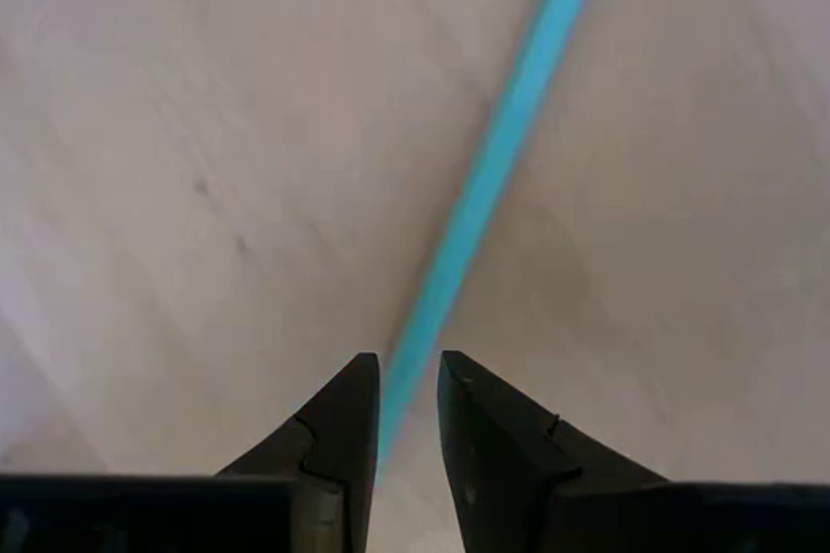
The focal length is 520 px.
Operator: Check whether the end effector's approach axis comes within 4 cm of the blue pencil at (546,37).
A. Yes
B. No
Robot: B
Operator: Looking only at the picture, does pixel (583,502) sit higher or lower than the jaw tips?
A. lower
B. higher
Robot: A
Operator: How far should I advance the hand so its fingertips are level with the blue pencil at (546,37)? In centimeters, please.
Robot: 1.7 cm
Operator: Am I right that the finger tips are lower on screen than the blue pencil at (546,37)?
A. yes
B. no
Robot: A
